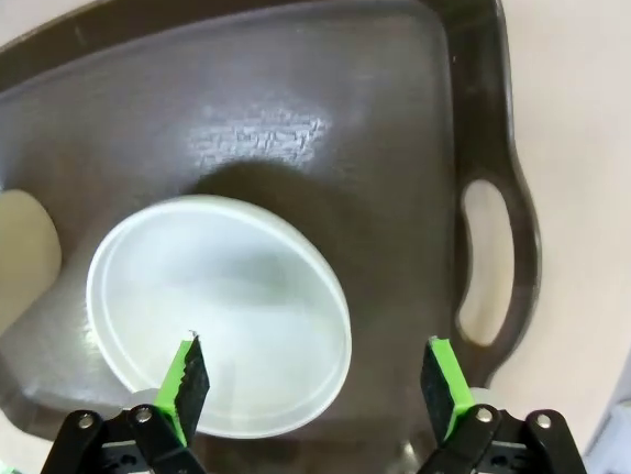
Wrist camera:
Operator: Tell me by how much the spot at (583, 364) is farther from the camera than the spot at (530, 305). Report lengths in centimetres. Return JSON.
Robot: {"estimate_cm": 5.8}
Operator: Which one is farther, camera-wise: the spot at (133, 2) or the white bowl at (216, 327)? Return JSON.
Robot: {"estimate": "white bowl at (216, 327)"}
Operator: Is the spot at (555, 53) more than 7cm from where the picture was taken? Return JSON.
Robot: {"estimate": true}
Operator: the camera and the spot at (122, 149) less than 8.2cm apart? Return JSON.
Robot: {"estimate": false}
